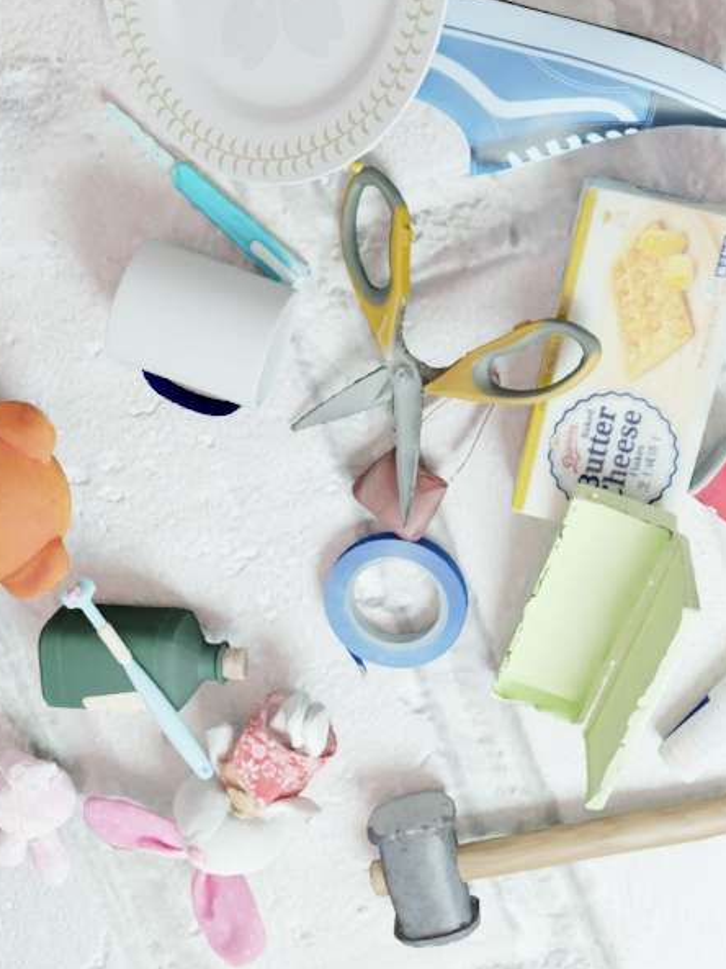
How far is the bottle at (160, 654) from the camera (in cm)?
99.7
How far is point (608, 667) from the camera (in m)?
0.892
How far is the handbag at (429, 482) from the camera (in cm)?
95.7
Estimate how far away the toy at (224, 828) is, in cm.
100.8
